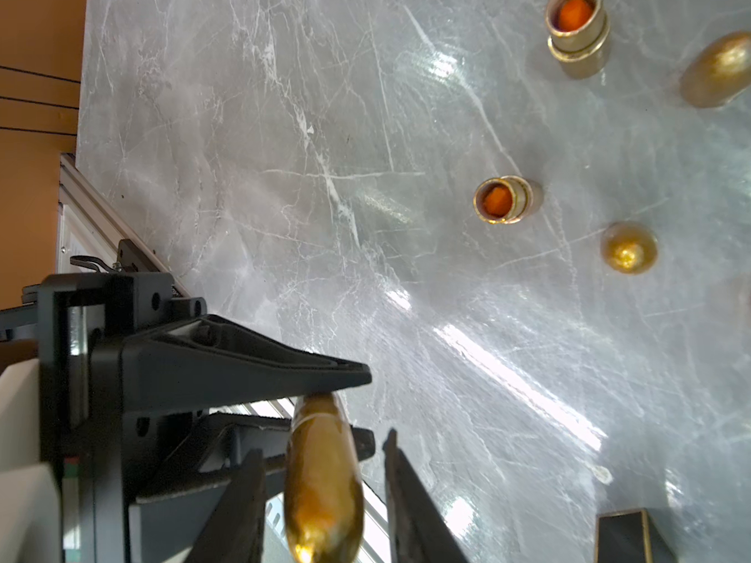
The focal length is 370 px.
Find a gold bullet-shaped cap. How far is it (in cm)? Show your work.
Location: (731, 63)
Edge pixels: (707, 47), (743, 90)
Span in pixels = sqrt((743 - 707)^2 + (90 - 47)^2) = 56 px
Real span ≈ 1.8 cm
Depth = focal length * real span / span in pixels = 370 * 1.8 / 56 = 11.9 cm
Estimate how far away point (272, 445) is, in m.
0.149
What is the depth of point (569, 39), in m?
0.128
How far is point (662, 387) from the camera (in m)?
0.166
